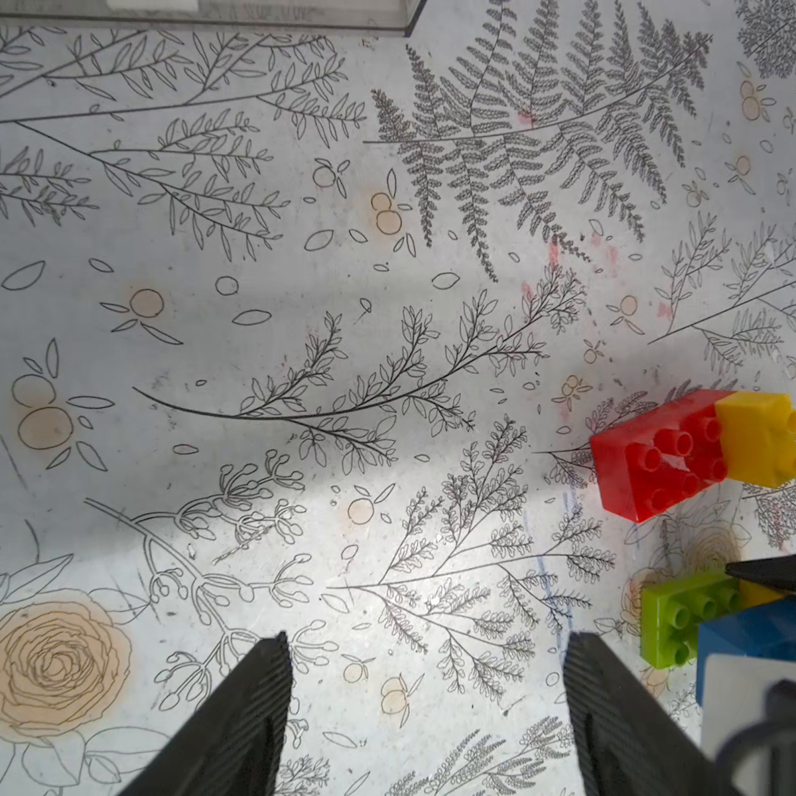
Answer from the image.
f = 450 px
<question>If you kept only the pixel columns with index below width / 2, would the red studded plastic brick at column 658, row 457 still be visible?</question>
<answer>no</answer>
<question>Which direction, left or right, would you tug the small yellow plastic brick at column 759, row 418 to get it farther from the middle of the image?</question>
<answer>right</answer>
